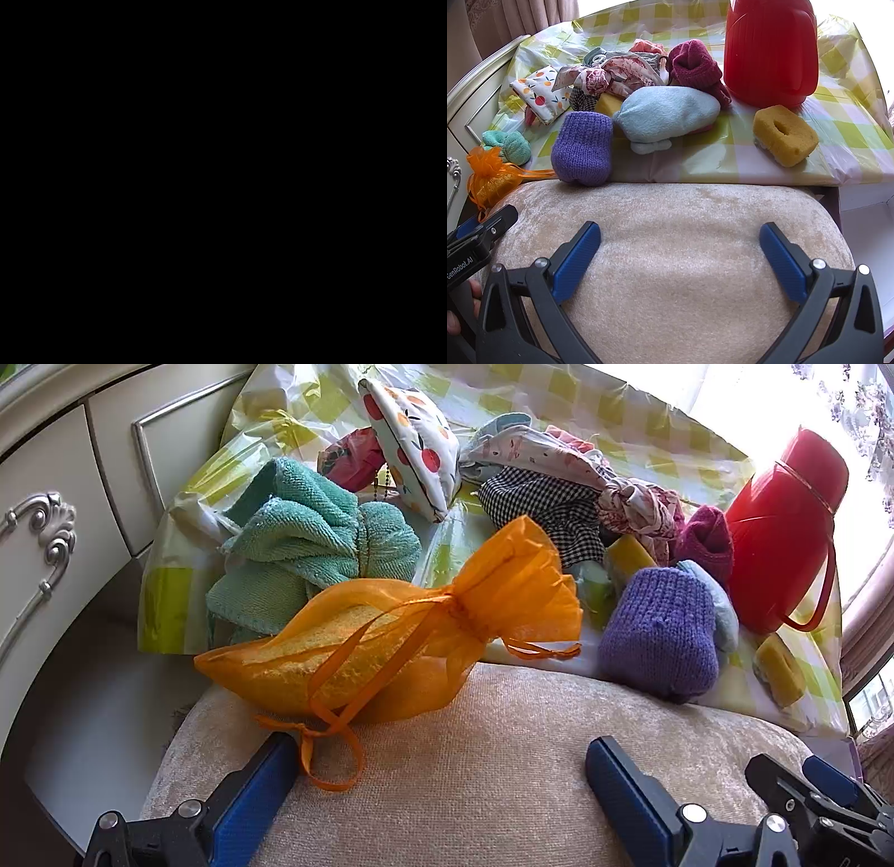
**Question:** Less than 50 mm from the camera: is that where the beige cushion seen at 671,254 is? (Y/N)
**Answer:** N

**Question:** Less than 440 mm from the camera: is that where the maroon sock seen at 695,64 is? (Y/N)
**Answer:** Y

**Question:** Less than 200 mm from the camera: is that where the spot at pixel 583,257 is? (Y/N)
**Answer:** Y

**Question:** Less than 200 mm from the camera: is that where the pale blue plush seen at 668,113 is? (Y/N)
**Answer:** Y

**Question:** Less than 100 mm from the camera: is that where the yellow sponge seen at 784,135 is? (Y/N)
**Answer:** N

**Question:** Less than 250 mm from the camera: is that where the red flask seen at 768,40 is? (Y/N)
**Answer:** Y

